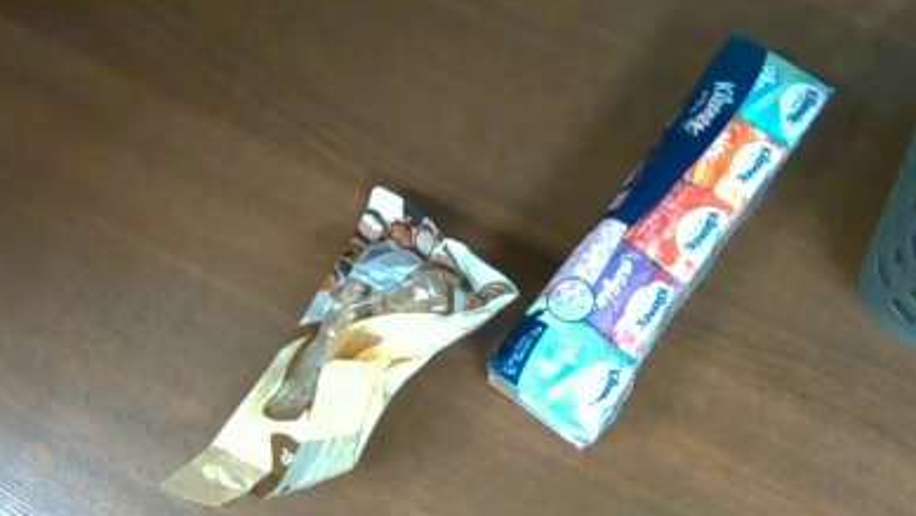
The gold snack wrapper near column 406, row 295 lies at roughly 432 mm from the camera.
A gripper closing on the colourful tissue pack near column 568, row 359 needs an opening of about 68 mm.
In the real scene, the gold snack wrapper near column 406, row 295 and the colourful tissue pack near column 568, row 359 are separated by 98 mm, point to point.
The colourful tissue pack near column 568, row 359 is at a depth of 419 mm.
From one end to the other, the colourful tissue pack near column 568, row 359 is roughly 266 mm.
